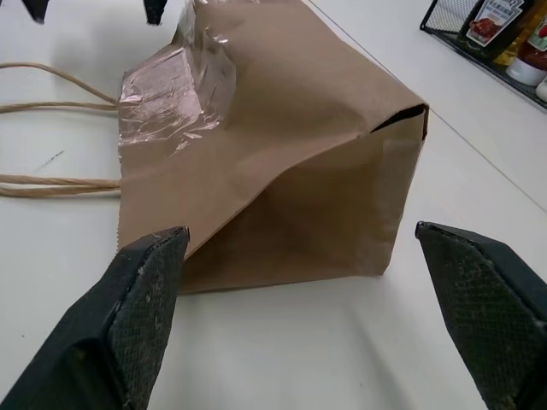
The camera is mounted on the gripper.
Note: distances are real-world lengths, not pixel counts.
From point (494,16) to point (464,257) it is 23.4 in.
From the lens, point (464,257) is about 3.1 in away.
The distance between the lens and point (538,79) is 19.9 in.
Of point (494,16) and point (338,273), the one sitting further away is point (494,16).
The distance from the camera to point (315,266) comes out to 6.7 in.
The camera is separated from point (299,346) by 5.8 in.
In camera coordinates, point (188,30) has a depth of 8.4 in.
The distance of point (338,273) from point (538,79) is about 21.6 in.
